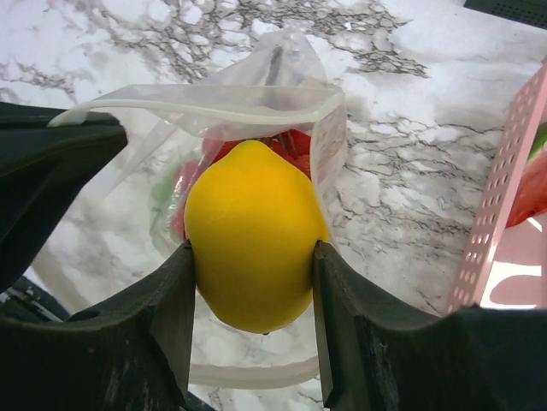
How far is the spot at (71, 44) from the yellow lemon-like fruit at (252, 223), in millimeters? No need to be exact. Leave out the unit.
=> 422
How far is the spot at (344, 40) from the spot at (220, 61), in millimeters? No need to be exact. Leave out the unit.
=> 129
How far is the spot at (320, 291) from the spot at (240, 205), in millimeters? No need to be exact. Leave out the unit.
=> 44
